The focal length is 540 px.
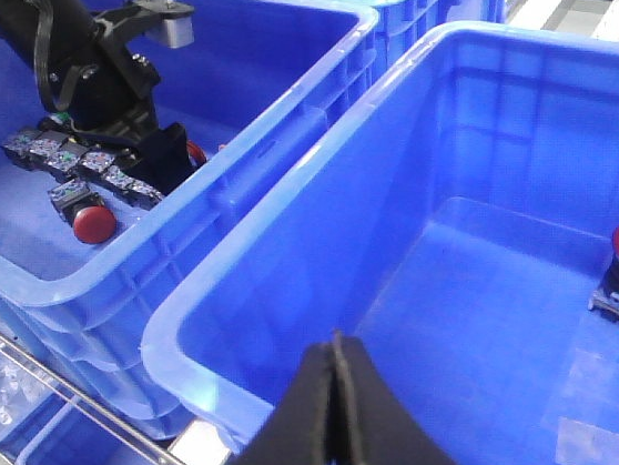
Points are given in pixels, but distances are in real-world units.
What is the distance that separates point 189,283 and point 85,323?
0.231 ft

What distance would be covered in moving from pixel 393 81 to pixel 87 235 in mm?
326

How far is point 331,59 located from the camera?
377 mm

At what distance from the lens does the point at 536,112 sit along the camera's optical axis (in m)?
0.397

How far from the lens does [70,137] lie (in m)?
0.619

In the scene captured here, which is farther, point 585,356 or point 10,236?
point 10,236

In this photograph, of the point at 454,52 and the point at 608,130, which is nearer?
the point at 608,130

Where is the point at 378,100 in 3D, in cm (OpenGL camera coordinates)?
(4.3, 8.2, -33.9)

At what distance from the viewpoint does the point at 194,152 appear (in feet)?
1.841

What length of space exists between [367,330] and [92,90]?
26.0 centimetres

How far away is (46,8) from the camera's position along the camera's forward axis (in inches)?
13.56

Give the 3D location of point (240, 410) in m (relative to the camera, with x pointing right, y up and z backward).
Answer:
(-0.026, -0.066, -0.203)

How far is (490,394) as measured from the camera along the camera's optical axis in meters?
0.364

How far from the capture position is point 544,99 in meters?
0.387

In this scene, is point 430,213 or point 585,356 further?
point 430,213

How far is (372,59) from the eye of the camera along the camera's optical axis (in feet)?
1.406

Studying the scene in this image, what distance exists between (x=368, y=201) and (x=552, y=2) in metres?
0.533

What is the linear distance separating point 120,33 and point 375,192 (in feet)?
0.674

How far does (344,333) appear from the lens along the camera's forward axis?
39.6 cm

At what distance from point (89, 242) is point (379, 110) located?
321 millimetres

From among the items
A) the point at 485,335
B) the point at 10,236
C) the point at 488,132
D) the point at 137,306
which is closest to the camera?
the point at 137,306

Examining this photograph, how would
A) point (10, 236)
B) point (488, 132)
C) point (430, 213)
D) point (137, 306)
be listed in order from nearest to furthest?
1. point (137, 306)
2. point (488, 132)
3. point (430, 213)
4. point (10, 236)

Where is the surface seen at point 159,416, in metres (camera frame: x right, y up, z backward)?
(-0.096, -0.117, -0.353)
